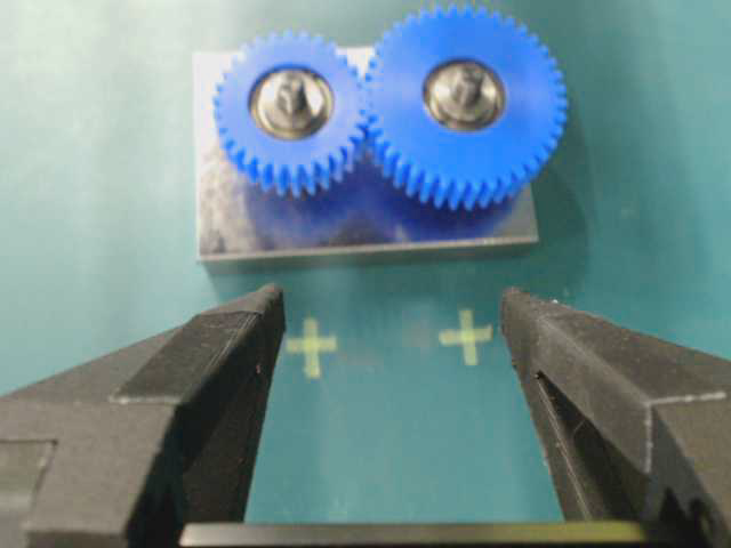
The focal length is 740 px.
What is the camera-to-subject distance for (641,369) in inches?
4.00

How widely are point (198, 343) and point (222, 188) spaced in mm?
220

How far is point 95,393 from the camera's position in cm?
9.3

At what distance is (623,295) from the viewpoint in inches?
13.50

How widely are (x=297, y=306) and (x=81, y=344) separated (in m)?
0.096

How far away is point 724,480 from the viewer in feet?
0.254

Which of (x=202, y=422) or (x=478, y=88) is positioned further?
(x=478, y=88)

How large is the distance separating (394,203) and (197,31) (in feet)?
0.458

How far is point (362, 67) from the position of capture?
0.340m

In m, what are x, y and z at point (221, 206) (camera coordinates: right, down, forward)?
(-0.061, -0.034, 0.323)

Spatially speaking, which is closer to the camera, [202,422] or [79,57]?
[202,422]

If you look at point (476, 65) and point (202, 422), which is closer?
point (202, 422)

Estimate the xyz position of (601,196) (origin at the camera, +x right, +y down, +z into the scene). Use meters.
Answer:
(0.115, -0.042, 0.356)

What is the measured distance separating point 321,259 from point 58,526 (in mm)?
254

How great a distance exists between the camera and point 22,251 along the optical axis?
336mm

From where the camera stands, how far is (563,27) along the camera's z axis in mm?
380

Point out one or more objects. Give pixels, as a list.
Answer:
- silvery ring (291, 102)

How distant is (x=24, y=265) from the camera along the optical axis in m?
0.334
